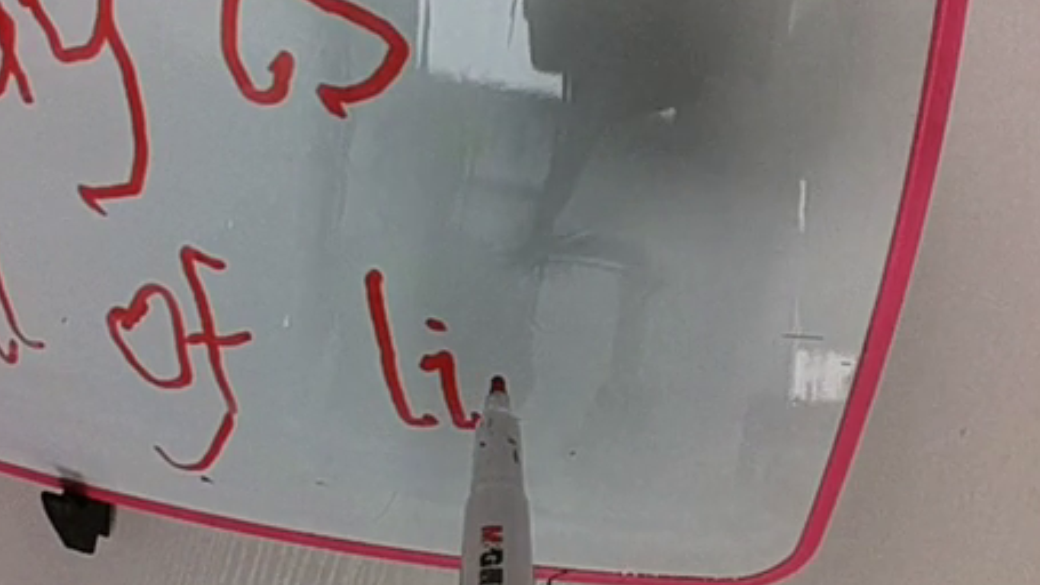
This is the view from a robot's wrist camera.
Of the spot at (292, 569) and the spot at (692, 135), the spot at (692, 135) is higher.
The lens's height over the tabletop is twenty-seven centimetres.
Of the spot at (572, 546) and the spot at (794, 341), the spot at (572, 546) is lower.
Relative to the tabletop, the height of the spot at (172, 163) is twelve centimetres.
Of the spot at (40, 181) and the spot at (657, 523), the spot at (40, 181) is higher.
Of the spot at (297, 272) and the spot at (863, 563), the spot at (297, 272) is higher.
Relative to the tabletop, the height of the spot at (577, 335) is nine centimetres.
